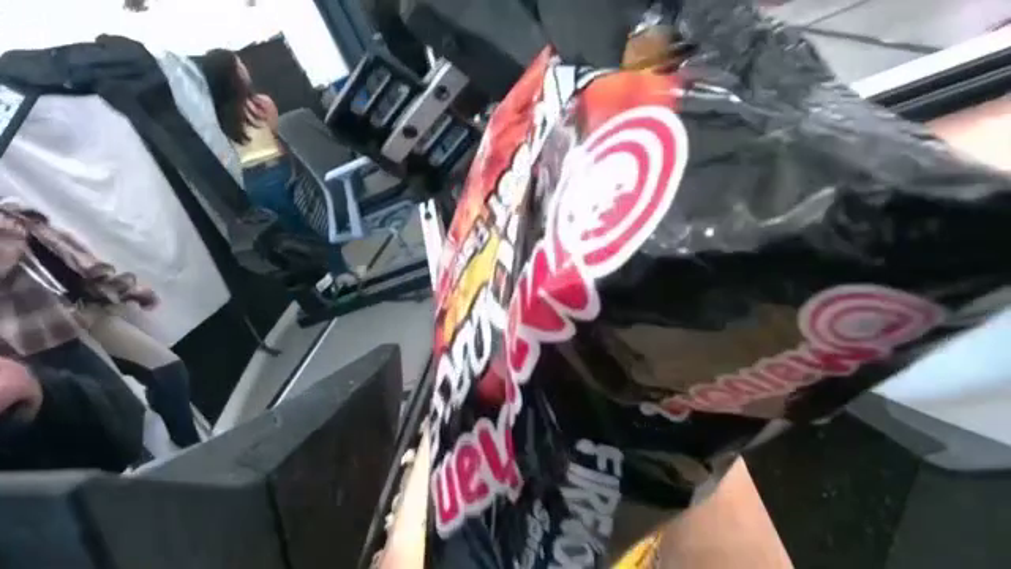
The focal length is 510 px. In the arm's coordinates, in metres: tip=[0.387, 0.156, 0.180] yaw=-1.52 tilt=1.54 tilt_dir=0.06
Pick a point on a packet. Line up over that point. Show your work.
Packet: at (721, 237)
Where the gripper would land: (552, 370)
Offset right in the picture ≈ 0.029 m
Offset up in the picture ≈ -0.041 m (as if seen from straight overhead; perspective puts the point's pixel above the landing spot)
Picture right, in the arm's axes = (cos(yaw), sin(yaw)) = (cos(-1.52), sin(-1.52)) = (0.051, -0.999)
Picture up, in the arm's axes = (-sin(yaw), cos(yaw)) = (0.999, 0.051)
Move = offset right × picture right + offset up × picture up = 0.029 × (0.051, -0.999) + (-0.041) × (0.999, 0.051) = (-0.039, -0.031) m
New position = tip + move = (0.387, 0.156) + (-0.039, -0.031) = (0.348, 0.125) m
Distance to move = √((-0.039)² + (-0.031)²) = 0.050 m
Lined up before the move (within 0.02 m)? 0.050 ≥ 0.02, so no
